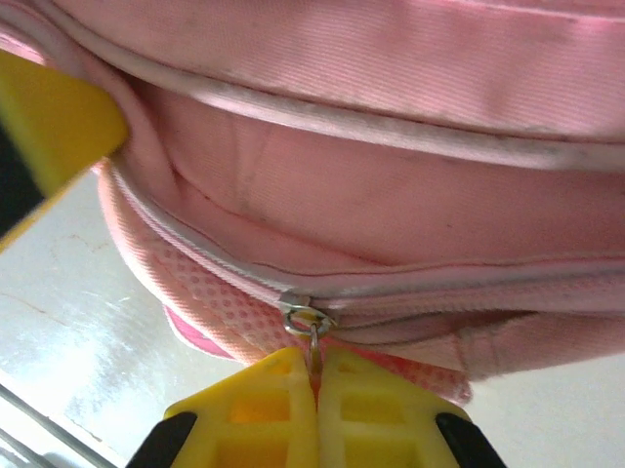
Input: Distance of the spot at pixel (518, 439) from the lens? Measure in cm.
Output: 14.5
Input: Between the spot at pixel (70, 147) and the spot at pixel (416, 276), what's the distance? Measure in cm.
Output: 9.4
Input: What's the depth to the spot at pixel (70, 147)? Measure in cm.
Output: 9.0
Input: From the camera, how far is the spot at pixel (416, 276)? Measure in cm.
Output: 10.8
